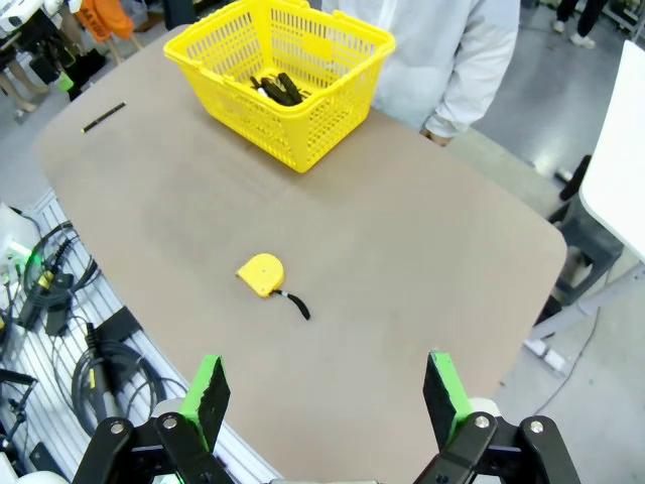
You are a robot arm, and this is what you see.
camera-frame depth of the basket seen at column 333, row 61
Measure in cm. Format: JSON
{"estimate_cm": 63.3}
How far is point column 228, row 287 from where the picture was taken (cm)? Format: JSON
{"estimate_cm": 55.0}
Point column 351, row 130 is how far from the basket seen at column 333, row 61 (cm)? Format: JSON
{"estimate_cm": 14.3}
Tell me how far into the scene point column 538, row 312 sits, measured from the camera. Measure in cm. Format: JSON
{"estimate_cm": 51.0}
